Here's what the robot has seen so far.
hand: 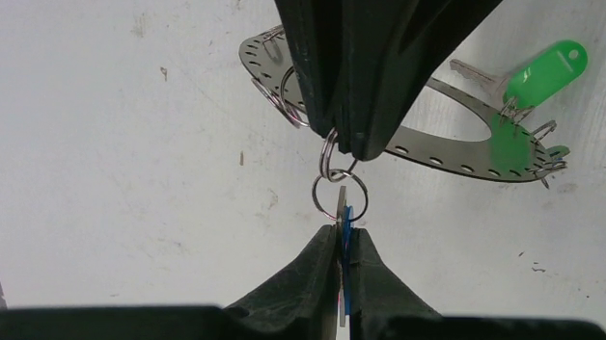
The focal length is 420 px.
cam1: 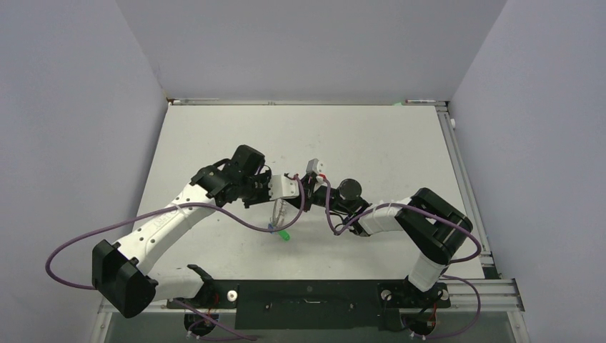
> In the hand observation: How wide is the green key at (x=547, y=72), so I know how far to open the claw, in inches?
Somewhere near 0.9 inches.
